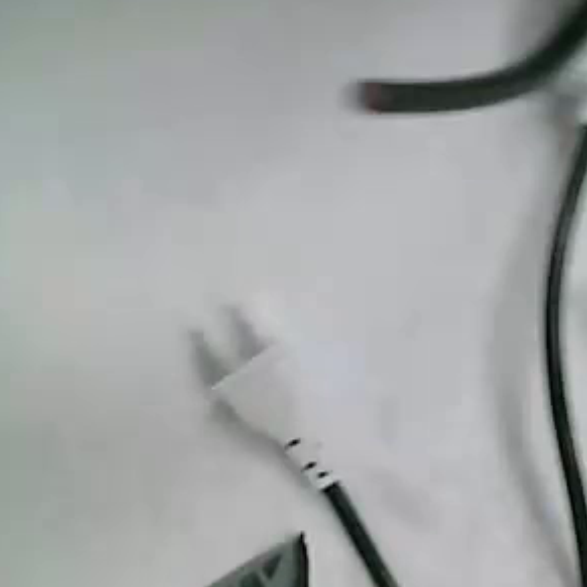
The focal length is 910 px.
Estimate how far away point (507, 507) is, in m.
0.23
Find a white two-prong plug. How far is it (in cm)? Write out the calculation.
Location: (251, 366)
Edges: (232, 414), (298, 391)
Apparent size = sqrt((298 - 232)^2 + (414 - 391)^2) = 70 px
True size: about 1.8 cm
Depth = focal length * true size / apparent size = 910 * 1.8 / 70 = 23.4 cm
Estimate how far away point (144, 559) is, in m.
0.24
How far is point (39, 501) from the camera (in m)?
0.24
